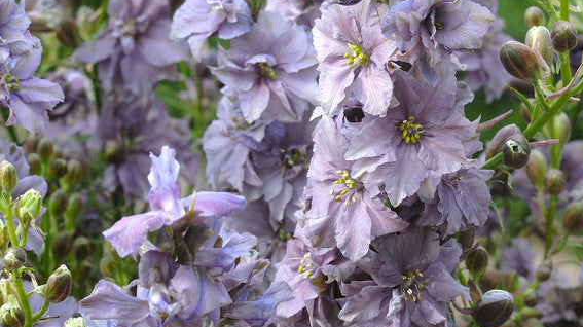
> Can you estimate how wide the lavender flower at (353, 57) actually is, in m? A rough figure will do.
about 0.03 meters
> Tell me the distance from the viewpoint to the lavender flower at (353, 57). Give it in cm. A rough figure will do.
about 40 centimeters
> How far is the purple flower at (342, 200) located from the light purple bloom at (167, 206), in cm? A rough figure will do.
about 5 centimeters
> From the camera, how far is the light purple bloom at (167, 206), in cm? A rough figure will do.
about 37 centimeters
